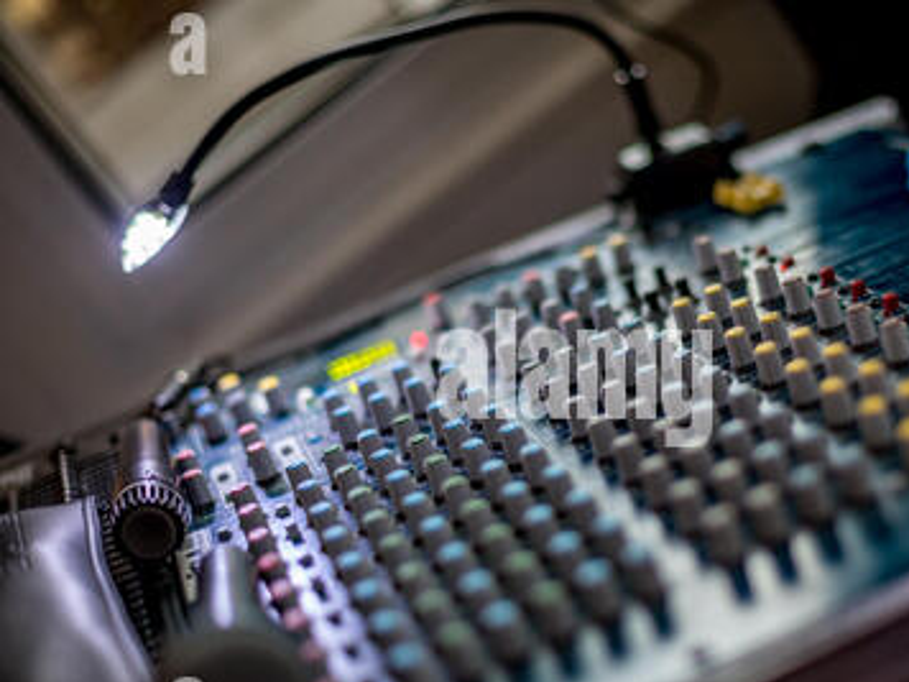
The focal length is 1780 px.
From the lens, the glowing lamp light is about 1.038 meters away.
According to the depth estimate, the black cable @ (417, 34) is 1.084 meters from the camera.
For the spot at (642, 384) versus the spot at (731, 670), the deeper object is the spot at (642, 384).
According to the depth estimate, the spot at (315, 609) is 0.877 meters from the camera.
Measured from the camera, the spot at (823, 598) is 0.786 meters away.
